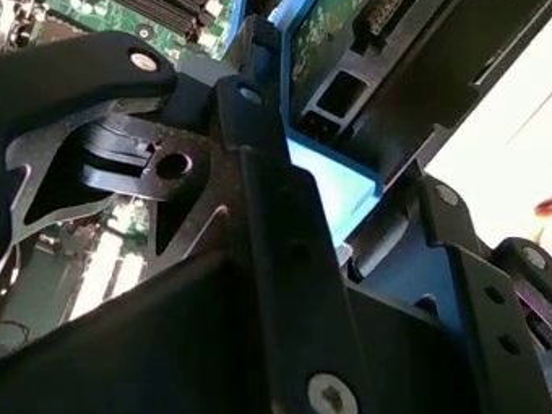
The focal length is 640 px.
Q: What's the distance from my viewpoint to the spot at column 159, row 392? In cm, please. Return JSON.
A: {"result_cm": 6.6}
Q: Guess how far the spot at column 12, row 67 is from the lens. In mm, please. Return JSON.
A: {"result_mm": 92}
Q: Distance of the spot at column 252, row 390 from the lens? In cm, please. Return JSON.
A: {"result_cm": 6.8}
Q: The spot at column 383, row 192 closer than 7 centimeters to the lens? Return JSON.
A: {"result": false}
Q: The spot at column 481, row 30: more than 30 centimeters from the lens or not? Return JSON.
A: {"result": false}
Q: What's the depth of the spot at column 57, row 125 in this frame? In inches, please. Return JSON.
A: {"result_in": 3.6}
